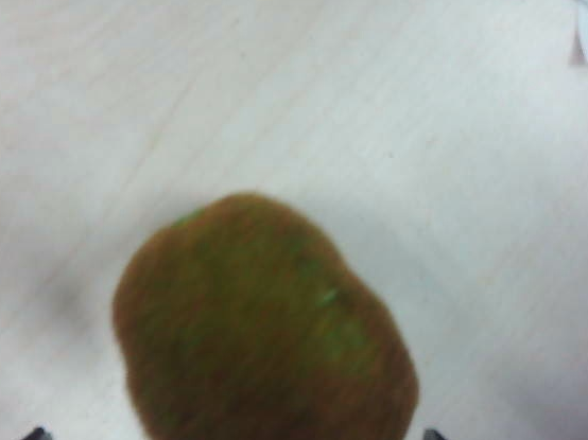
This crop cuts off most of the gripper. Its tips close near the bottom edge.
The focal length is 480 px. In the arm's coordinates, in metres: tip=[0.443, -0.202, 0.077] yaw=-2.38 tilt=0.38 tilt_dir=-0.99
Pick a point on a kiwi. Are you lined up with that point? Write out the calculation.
Kiwi: pixel (263, 344)
Where the gripper would land: (235, 415)
Error right in the picture ≈ 0.006 m
Error up in the picture ≈ 0.015 m
Picture right, in the arm's axes = (cos(yaw), sin(yaw)) = (cos(-2.38), sin(-2.38)) = (-0.724, -0.690)
Picture up, in the arm's axes = (-sin(yaw), cos(yaw)) = (0.690, -0.724)
Move = error right × picture right + error up × picture up = 0.006 × (-0.724, -0.690) + 0.015 × (0.690, -0.724) = (0.006, -0.015) m
Goal = tip + move = (0.443, -0.202) + (0.006, -0.015) = (0.449, -0.217) m
Distance to move = √(0.006² + (-0.015)²) = 0.016 m
Lined up (within 0.02 m)? 0.016 < 0.02, so yes
